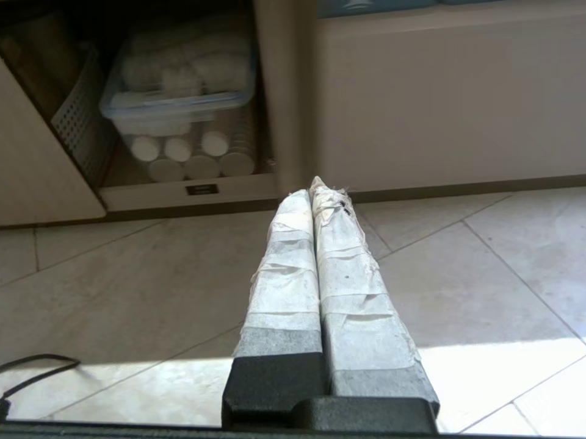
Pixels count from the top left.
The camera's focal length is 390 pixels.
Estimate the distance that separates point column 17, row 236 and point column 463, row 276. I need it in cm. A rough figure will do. 104
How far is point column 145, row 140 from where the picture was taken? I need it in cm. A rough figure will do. 80
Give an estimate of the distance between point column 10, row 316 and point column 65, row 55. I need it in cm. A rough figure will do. 58
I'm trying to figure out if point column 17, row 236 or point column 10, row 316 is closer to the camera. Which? point column 10, row 316
